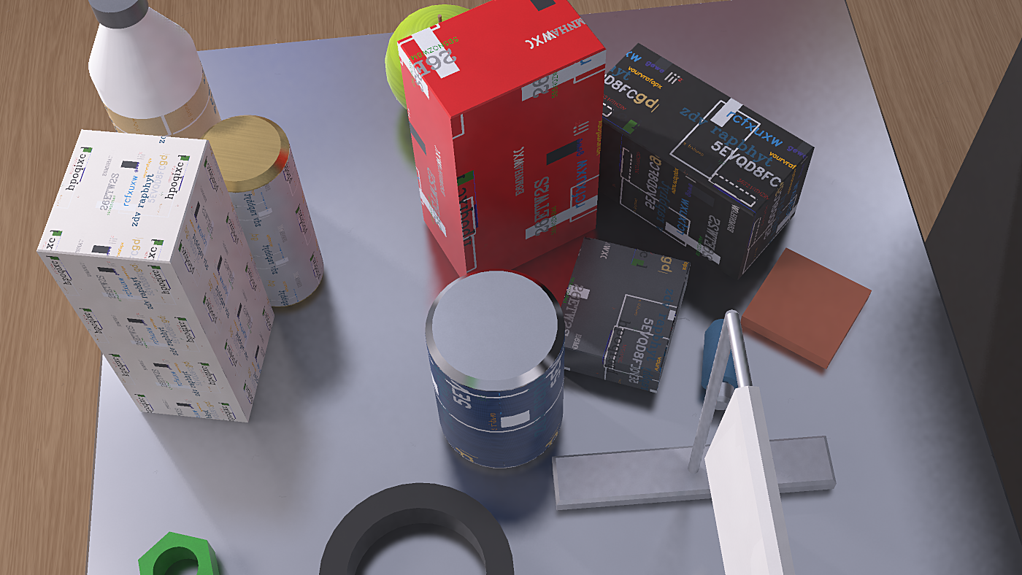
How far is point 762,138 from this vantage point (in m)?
0.765

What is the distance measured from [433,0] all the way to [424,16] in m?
1.154

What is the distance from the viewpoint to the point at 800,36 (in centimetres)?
90.3

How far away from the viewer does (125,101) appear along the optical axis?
0.731m

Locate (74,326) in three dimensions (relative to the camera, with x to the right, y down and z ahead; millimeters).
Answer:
(-576, 52, 1666)

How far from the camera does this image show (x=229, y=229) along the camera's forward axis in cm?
68.8

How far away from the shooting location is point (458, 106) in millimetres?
655

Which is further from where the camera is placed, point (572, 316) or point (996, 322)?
point (996, 322)

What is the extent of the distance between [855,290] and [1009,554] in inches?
7.08

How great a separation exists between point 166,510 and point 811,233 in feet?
1.430

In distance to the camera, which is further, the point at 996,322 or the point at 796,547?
the point at 996,322

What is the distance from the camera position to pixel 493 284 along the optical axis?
2.216ft

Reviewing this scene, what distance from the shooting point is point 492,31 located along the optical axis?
68.1 cm

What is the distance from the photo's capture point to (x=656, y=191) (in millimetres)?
790

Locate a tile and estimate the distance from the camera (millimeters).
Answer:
(805,307), 778 millimeters

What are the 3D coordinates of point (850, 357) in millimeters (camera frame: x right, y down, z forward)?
(207, 43, 771)

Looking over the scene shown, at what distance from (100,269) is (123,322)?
54 millimetres

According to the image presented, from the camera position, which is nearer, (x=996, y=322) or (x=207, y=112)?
(x=207, y=112)
